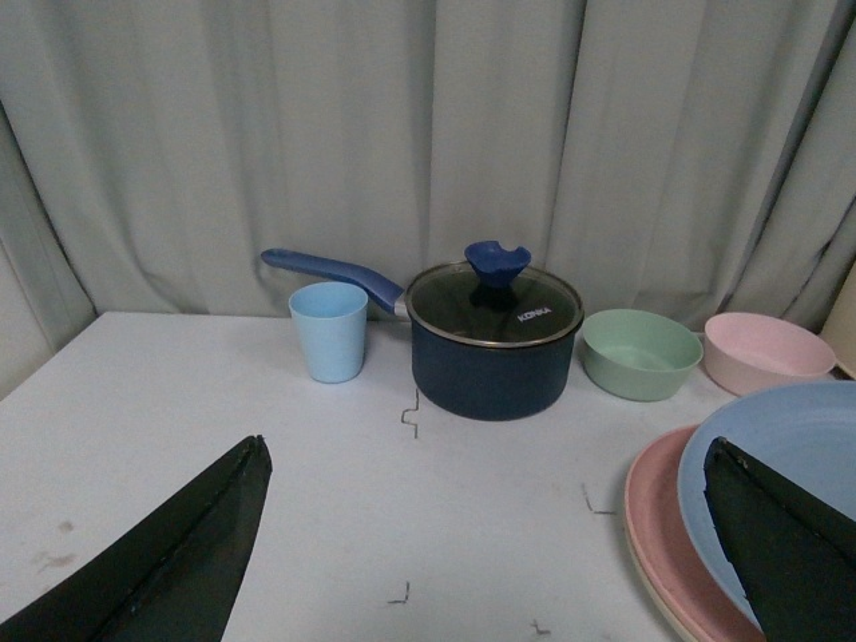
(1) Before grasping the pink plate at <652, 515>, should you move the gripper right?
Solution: Yep.
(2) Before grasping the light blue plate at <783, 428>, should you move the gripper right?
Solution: Yep.
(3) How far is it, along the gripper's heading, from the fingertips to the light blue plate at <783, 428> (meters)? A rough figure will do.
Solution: 0.24 m from the fingertips.
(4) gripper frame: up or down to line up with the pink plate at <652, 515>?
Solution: The gripper should go down.
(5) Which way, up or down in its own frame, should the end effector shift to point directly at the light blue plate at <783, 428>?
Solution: It's down in the gripper's frame.
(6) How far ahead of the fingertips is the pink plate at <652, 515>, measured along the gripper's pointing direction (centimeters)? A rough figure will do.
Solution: Roughly 19 cm.
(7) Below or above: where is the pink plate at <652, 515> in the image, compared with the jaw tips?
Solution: The pink plate at <652, 515> appears below the jaw tips in the image.
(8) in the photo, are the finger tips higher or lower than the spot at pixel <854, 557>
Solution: In the photo, the finger tips appear higher than the spot at pixel <854, 557>.
